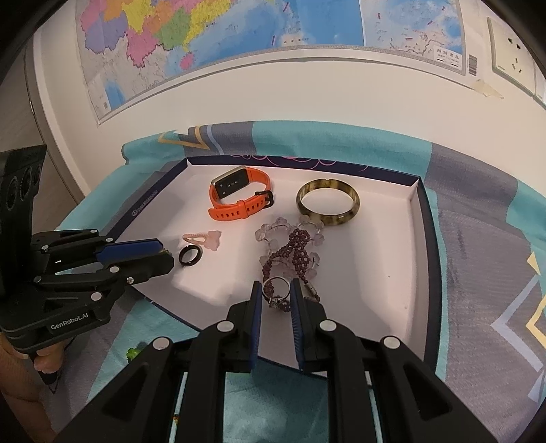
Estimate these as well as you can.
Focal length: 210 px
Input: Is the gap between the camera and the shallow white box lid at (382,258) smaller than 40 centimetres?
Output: Yep.
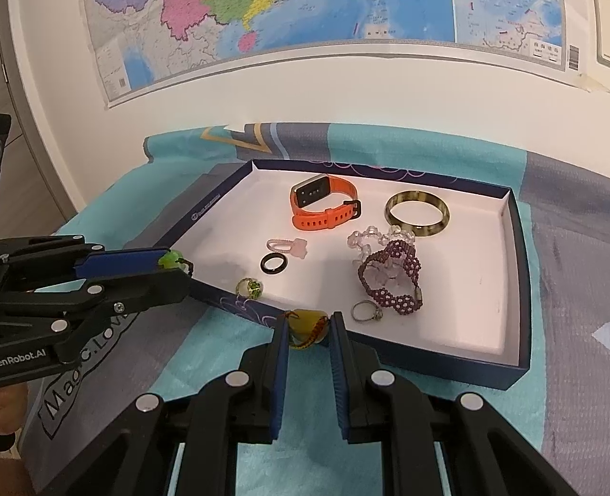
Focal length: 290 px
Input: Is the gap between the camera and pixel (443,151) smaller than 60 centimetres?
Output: Yep.
